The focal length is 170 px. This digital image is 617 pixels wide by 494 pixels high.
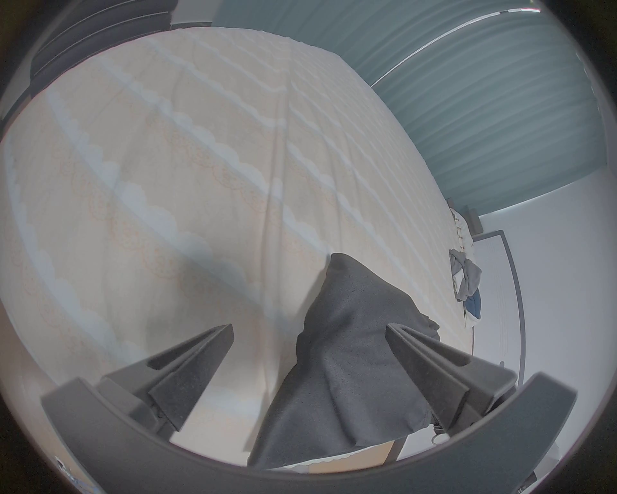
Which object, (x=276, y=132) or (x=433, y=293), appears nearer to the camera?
(x=276, y=132)

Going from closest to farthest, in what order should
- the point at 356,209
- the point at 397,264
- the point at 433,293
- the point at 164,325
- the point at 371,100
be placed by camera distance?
the point at 164,325, the point at 356,209, the point at 397,264, the point at 433,293, the point at 371,100

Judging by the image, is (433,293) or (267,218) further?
(433,293)

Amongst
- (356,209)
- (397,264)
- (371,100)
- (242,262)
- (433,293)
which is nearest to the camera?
(242,262)

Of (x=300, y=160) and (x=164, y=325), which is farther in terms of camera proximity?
(x=300, y=160)

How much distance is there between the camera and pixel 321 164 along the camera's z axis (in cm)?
19.4

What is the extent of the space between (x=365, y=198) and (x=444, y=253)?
1.794 feet

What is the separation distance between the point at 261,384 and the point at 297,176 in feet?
0.605

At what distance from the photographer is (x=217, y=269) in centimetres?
10.0

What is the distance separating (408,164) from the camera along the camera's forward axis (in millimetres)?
528

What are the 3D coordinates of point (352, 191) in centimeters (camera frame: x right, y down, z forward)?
(6.2, -7.7, 22.1)

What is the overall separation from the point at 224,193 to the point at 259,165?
0.046 m

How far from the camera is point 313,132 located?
204 millimetres

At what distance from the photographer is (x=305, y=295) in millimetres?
136

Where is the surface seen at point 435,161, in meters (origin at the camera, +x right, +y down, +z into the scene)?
(1.164, -0.781, 1.175)

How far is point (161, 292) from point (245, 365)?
0.231ft

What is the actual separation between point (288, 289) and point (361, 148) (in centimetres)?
29.8

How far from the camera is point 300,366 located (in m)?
0.111

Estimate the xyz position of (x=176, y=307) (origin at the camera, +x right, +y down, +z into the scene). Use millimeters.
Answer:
(-78, 36, 79)

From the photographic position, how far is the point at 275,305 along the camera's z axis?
11.8 centimetres

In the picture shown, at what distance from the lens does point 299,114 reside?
0.199 metres

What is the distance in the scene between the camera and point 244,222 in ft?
0.392

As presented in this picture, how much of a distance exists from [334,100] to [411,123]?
1270 millimetres
